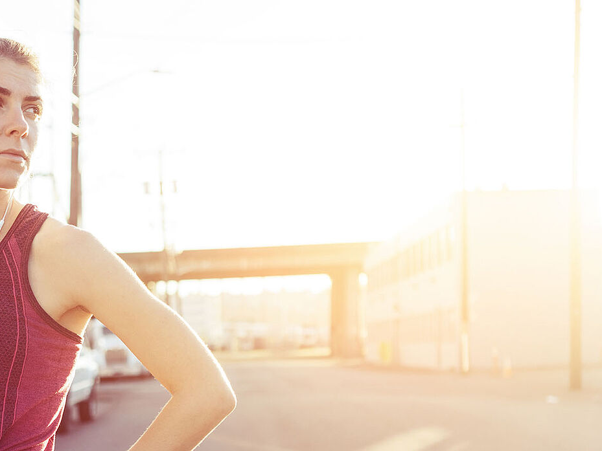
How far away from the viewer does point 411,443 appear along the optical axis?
12.8 meters

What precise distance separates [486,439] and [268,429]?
3.56 meters

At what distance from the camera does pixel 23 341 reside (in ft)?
6.41

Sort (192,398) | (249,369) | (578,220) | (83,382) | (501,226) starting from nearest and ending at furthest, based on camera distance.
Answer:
(192,398) < (83,382) < (578,220) < (501,226) < (249,369)

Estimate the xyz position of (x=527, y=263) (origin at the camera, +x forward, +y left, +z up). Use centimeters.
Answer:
(4327, -913, -152)

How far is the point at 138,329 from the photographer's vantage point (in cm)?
196

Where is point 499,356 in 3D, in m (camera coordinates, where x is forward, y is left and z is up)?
(41.77, -7.77, -5.13)

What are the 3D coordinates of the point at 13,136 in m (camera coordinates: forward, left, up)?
(2.12, 0.59, 0.18)

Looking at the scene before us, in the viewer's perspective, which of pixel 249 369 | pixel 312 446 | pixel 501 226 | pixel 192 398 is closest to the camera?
pixel 192 398

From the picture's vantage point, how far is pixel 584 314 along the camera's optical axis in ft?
138

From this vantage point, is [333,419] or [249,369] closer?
[333,419]

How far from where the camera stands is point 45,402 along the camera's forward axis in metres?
2.02

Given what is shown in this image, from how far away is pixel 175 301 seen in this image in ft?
251

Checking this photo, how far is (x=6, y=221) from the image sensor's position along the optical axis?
2.16 metres

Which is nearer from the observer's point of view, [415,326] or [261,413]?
[261,413]

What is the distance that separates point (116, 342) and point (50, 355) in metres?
40.3

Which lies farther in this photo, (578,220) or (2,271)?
(578,220)

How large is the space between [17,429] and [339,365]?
57473 mm

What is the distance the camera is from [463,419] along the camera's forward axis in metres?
16.6

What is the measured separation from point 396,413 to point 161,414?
16472 mm

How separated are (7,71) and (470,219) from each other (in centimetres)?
4131

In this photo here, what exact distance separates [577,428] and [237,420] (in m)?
5.54

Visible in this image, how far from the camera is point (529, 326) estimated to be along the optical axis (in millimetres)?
42573
